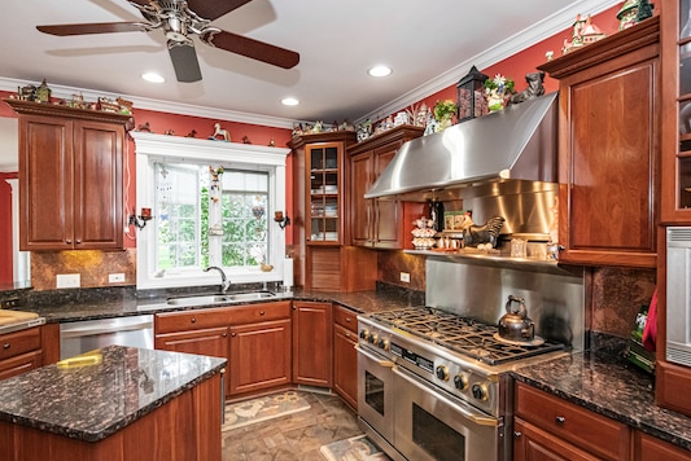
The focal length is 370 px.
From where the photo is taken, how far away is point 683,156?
1308 millimetres

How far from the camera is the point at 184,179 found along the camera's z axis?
3.83m

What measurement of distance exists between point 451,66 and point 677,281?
7.17ft

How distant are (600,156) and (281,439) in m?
2.69

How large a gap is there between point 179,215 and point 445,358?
3000mm

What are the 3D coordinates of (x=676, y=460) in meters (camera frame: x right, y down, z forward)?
(1.06, 0.74, 1.19)

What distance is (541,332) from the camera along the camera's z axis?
2230 mm

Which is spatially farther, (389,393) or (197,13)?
(389,393)

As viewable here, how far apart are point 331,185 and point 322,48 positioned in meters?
1.52

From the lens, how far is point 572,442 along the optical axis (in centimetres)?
149

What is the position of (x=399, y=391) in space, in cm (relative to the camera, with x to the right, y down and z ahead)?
(35, 104, 237)

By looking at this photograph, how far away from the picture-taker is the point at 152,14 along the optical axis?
155 centimetres

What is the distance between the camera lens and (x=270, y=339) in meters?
3.44

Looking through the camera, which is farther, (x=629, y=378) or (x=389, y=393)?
(x=389, y=393)

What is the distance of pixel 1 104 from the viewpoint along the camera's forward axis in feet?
9.99

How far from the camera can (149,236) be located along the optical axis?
3.54 m

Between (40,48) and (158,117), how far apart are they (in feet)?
3.72

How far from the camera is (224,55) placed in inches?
104

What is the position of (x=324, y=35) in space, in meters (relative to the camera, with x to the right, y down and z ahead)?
(-0.13, -1.24, 2.42)

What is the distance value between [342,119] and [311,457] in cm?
330

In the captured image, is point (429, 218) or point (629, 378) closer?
point (629, 378)

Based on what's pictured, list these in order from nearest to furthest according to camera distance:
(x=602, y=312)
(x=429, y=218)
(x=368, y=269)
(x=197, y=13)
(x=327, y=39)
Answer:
(x=197, y=13) → (x=602, y=312) → (x=327, y=39) → (x=429, y=218) → (x=368, y=269)

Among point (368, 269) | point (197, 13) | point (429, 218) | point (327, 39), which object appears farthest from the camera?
point (368, 269)
